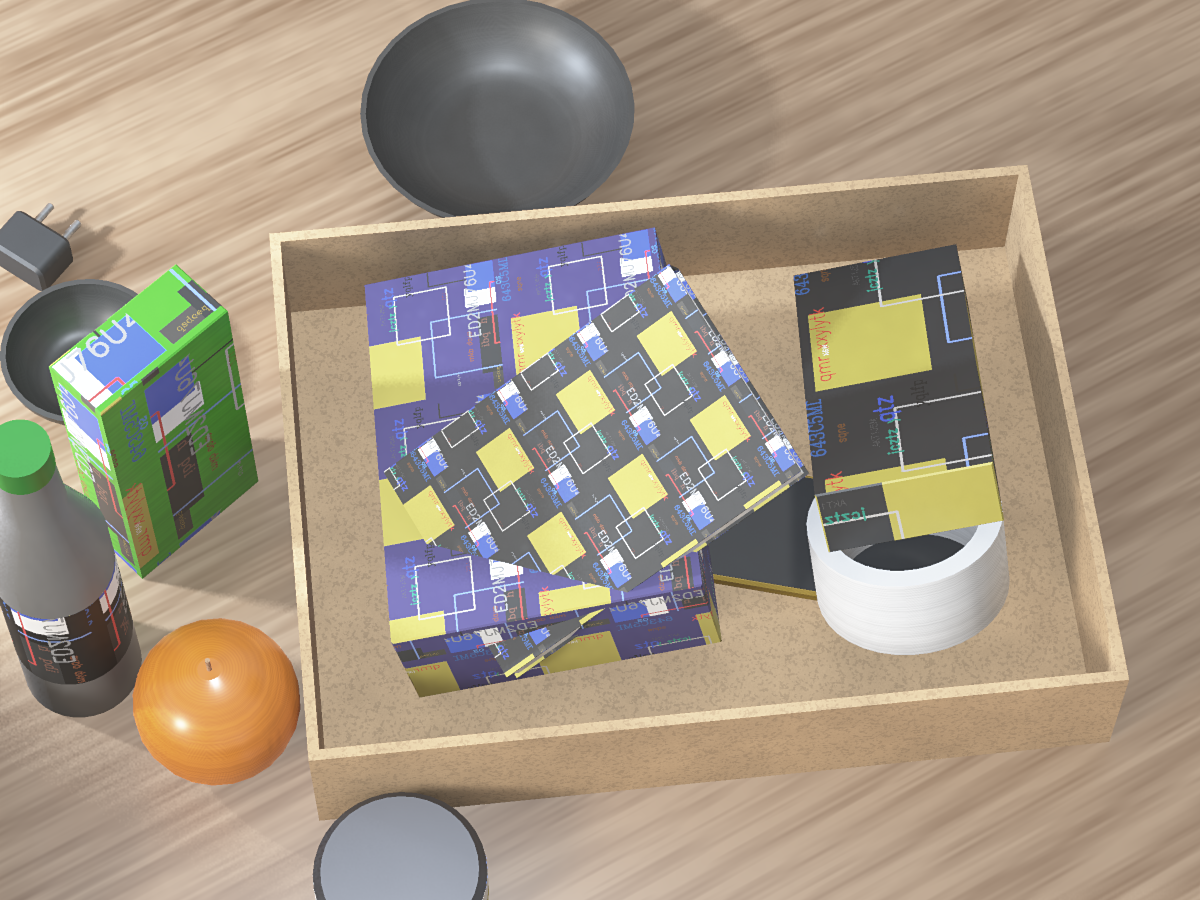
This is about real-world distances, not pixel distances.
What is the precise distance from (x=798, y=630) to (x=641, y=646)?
102 millimetres

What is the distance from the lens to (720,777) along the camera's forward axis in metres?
1.757

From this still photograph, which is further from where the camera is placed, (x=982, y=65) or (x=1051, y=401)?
(x=982, y=65)

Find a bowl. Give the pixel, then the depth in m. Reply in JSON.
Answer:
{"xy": [497, 109], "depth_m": 1.949}

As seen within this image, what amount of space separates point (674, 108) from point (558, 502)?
0.328 metres

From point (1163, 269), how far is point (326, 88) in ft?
1.556

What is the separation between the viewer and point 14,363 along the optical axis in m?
1.853

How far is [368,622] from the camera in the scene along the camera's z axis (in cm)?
179.9

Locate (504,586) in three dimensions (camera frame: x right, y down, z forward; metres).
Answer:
(-0.047, 0.067, 1.714)

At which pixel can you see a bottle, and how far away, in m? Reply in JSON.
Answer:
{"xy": [61, 583], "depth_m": 1.652}

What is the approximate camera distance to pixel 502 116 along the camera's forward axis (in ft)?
6.386

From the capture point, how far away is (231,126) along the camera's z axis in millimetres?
1948

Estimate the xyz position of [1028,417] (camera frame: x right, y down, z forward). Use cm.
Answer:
(22.7, -1.7, 185.7)

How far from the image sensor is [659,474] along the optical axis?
1.698 metres

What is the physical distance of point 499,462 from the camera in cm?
172.7

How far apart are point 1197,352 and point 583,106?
1.191 feet

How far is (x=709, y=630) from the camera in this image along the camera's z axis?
1729 millimetres

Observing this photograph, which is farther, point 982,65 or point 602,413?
point 982,65

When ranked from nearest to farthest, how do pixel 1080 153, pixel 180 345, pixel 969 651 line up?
pixel 180 345 < pixel 969 651 < pixel 1080 153
